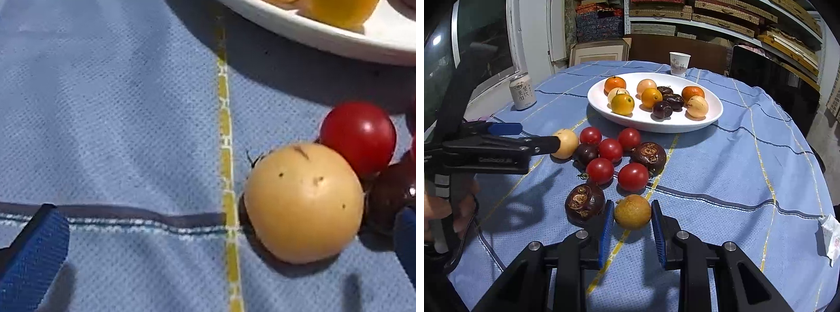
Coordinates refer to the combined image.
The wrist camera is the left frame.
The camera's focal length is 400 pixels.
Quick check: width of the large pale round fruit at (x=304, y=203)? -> 4.0 cm.
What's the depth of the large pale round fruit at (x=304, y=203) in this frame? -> 12.5 cm.
